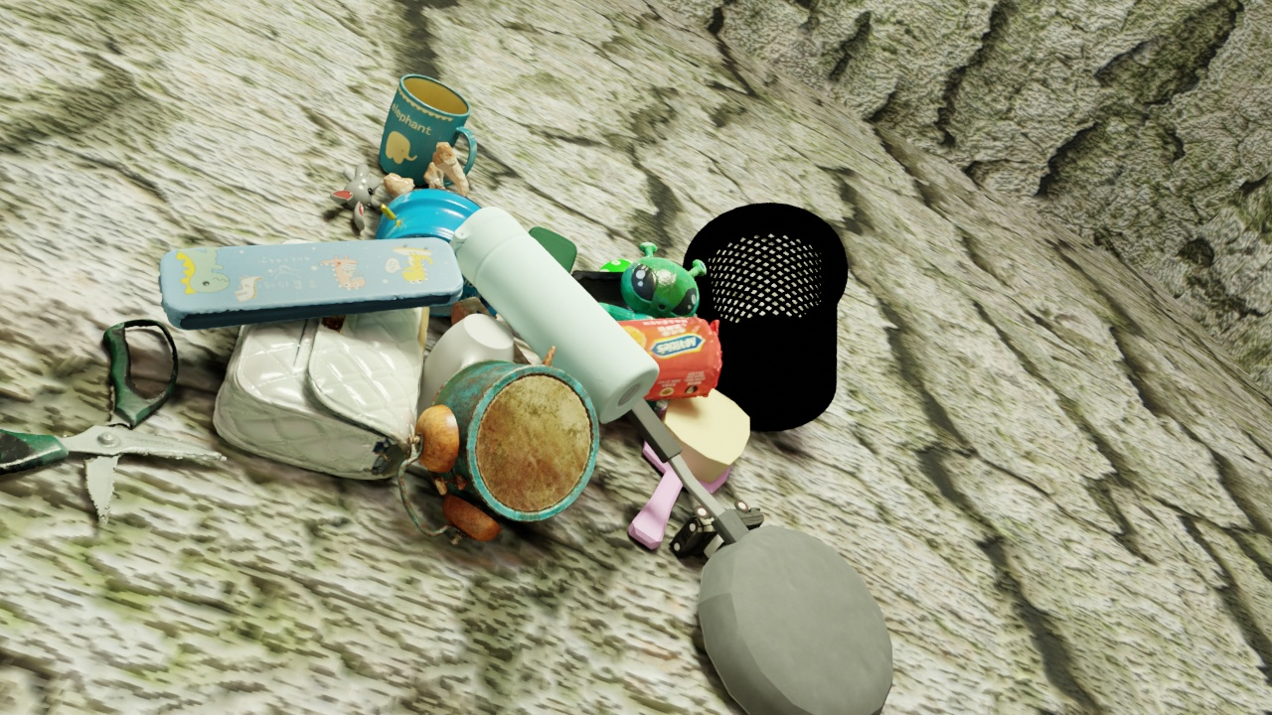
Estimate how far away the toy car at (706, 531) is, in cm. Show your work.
Edge pixels: (670, 551), (758, 508)
Actual span ≈ 8.4 cm
Apparent span = √((758 − 670)² + (551 − 508)²) = 98 px
Focal length ≈ 910 px
Depth = focal length × actual span / apparent span = 910 × 8.4 / 98 = 78.0 cm
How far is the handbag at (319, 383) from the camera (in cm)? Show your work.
Edge pixels: (215, 398), (418, 398)
Actual span ≈ 15.5 cm
Apparent span = 418 − 215 = 203 px
Depth = focal length × actual span / apparent span = 910 × 15.5 / 203 = 69.5 cm
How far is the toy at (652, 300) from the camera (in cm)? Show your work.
Edge pixels: (650, 242), (650, 400)
Actual span ≈ 16.2 cm
Apparent span = 400 − 242 = 158 px
Depth = focal length × actual span / apparent span = 910 × 16.2 / 158 = 93.3 cm
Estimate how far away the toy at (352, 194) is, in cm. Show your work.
Edge pixels: (344, 174), (380, 210)
Actual span ≈ 5.3 cm
Apparent span = √((380 − 344)² + (210 − 174)²) = 51 px
Depth = focal length × actual span / apparent span = 910 × 5.3 / 51 = 94.6 cm
